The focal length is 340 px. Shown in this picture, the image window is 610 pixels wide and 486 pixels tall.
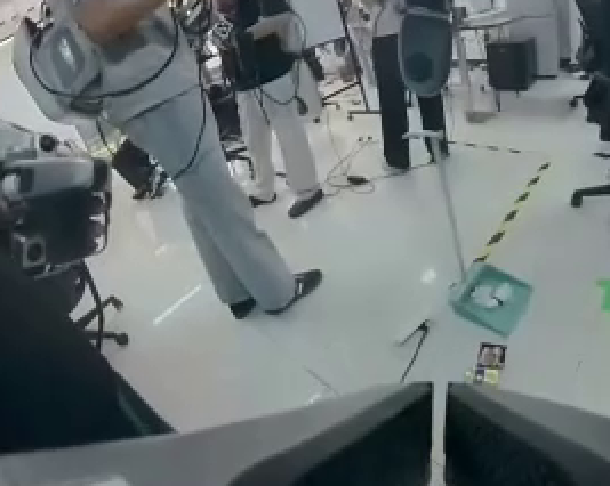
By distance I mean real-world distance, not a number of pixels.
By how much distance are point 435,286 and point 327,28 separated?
8.062 ft

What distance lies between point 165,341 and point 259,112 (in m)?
1.277

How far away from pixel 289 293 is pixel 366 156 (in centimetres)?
146.5

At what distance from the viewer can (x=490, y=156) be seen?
190.0 cm

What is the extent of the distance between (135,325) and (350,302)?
126.8cm

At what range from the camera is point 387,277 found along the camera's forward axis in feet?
4.769

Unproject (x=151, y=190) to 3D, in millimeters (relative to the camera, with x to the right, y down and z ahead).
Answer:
(-1598, -514, 3702)

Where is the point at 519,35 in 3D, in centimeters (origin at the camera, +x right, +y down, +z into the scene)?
(202.7, -217.2, 266.2)

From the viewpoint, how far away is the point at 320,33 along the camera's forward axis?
2656mm

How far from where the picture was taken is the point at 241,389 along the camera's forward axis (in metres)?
1.328

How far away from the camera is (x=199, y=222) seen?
143.9 cm

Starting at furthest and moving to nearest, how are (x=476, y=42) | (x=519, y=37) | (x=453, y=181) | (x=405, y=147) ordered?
(x=476, y=42)
(x=519, y=37)
(x=405, y=147)
(x=453, y=181)

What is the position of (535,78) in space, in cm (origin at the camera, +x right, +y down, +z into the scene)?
(229.6, -177.0, 279.4)

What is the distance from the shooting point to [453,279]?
1.279 metres

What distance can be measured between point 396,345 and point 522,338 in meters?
0.438

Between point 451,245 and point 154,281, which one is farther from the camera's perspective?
point 154,281

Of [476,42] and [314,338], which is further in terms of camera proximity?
[476,42]

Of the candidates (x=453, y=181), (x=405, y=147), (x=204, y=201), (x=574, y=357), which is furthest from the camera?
(x=405, y=147)

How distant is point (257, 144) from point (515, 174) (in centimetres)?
154.9

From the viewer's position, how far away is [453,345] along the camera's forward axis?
1058mm

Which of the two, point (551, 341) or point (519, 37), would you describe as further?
point (519, 37)

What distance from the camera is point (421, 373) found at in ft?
3.420

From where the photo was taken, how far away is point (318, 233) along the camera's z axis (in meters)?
1.941
